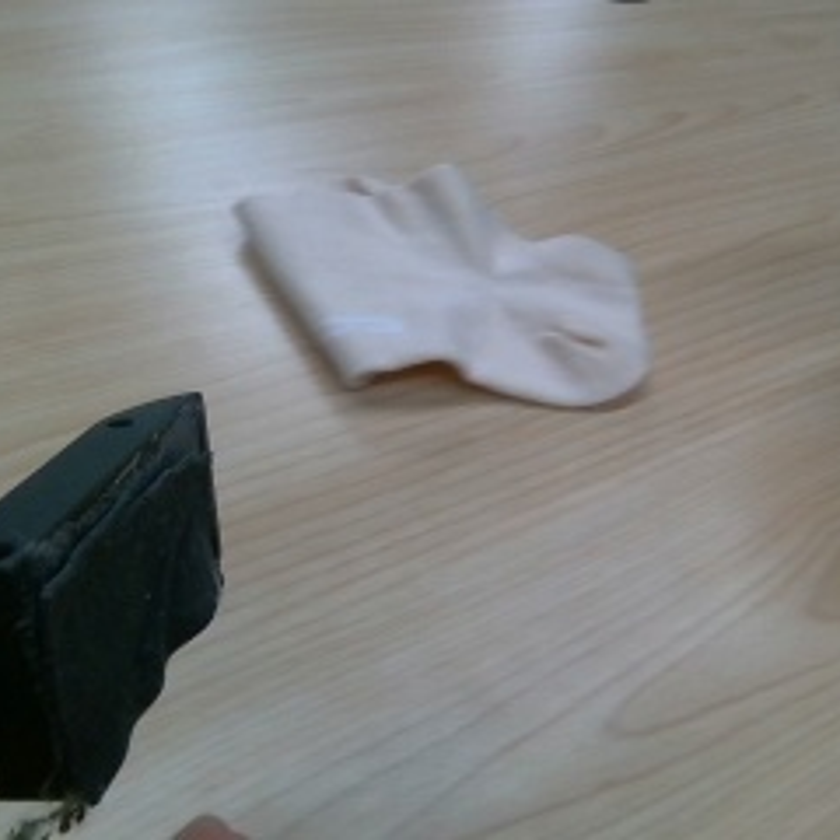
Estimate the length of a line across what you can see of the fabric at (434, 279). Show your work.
Real size ≈ 11.8 cm
Opposite edges: (262, 264), (639, 297)
Size in pixels = √((639 - 262)² + (297 - 264)²) = 378 px
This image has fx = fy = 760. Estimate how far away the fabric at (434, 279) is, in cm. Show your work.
Distance from the camera = focal length · real size / size in pixels = 760 · 11.8 / 378 = 23.7 cm
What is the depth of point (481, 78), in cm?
36.4
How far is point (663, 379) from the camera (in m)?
0.226
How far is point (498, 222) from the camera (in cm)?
25.6
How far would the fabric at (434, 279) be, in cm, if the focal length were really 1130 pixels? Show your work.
Distance from the camera = focal length · real size / size in pixels = 1130 · 11.8 / 378 = 35.3 cm
